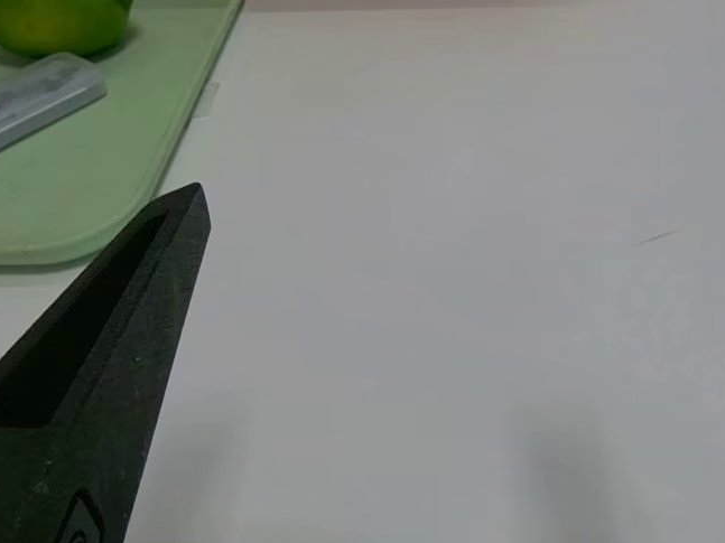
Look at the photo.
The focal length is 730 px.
- the surface at [459, 27] vs the surface at [541, 376], which is further away
= surface at [459, 27]
- How far from the camera would you say the surface at [312, 460] is? Use centimeters.
= 21.2
- I want to know how far the surface at [204, 381] is from the camera. Use centimeters.
= 23.5
- Find the distance between the surface at [409, 487] and the camera. Use centimeters.
= 20.3
- the depth at the surface at [64, 432]? Use centimeters.
= 7.5
- Any idea how far the surface at [459, 27] is from the surface at [64, 432]? Use centimeters.
= 36.6
